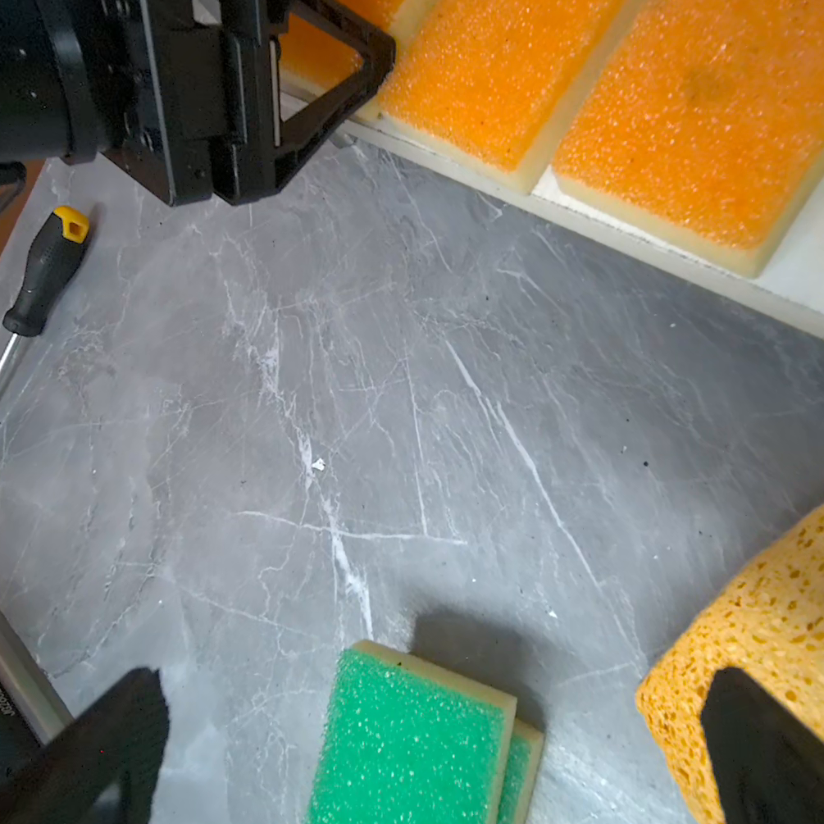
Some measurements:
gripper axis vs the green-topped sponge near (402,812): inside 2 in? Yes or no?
no
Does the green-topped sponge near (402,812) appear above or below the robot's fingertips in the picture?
below
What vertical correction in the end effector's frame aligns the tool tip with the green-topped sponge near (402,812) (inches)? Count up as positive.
-5.0
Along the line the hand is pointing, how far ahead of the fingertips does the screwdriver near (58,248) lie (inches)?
13.7
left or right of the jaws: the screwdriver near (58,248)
left
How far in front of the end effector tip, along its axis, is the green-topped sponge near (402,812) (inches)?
1.9
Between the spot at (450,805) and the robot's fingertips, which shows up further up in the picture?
the robot's fingertips
